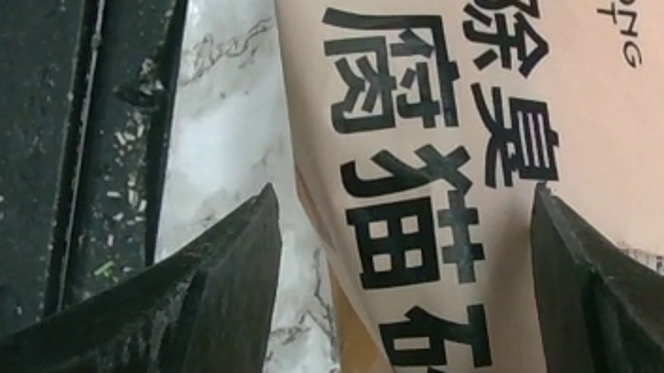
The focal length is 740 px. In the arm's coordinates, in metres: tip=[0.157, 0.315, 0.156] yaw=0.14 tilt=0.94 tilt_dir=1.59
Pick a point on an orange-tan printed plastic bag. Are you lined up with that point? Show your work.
Orange-tan printed plastic bag: pixel (490, 42)
Going straight down, the gripper lands at: (401, 213)
Gap right in the picture ≈ 0.021 m
Gap up in the picture ≈ 0.037 m
Picture right, in the arm's axes = (cos(yaw), sin(yaw)) = (cos(0.14), sin(0.14)) = (0.990, 0.140)
Picture up, in the arm's axes = (-sin(yaw), cos(yaw)) = (-0.140, 0.990)
Move = gap right · picture right + gap up · picture up = 0.021 · (0.990, 0.140) + 0.037 · (-0.140, 0.990) = (0.016, 0.040) m
Goal = tip + move = (0.157, 0.315) + (0.016, 0.040) = (0.173, 0.355) m
Length of the move = √(0.016² + 0.040²) = 0.043 m
Lined up (within 0.02 m)? 0.043 ≥ 0.02, so no
